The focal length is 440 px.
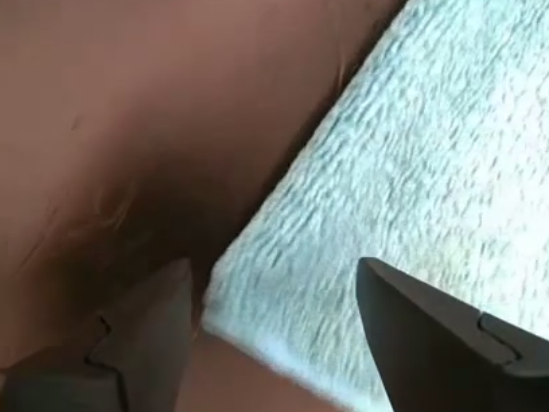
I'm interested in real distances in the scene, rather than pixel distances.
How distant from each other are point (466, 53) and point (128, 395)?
127 mm

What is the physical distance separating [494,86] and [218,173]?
87 millimetres

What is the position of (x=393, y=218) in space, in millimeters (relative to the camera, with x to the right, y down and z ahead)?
(34, 4, 130)

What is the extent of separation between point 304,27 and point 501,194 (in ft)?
0.259

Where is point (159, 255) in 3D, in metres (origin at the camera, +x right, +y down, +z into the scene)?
(-0.030, 0.013, 0.113)

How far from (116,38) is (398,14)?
78mm

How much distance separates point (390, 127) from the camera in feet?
0.418

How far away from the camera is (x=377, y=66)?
0.124 m

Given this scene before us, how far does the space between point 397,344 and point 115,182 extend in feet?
0.247

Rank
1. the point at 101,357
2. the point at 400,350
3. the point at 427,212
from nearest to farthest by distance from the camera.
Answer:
the point at 101,357, the point at 400,350, the point at 427,212

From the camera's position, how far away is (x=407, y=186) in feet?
0.428

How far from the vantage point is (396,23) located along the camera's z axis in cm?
12.5

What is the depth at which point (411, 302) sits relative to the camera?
82 mm

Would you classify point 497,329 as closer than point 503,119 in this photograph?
Yes

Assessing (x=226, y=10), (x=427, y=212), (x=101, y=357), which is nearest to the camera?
(x=101, y=357)

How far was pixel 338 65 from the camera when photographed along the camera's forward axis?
12.2 centimetres

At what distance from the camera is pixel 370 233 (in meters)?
0.129

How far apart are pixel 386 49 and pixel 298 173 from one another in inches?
1.70

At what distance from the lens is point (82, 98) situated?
0.104 m

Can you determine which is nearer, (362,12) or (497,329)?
(497,329)

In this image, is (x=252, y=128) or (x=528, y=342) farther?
(x=252, y=128)

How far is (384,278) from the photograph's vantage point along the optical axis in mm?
94

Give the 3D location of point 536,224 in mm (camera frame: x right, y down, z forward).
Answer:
(83, 6, 145)
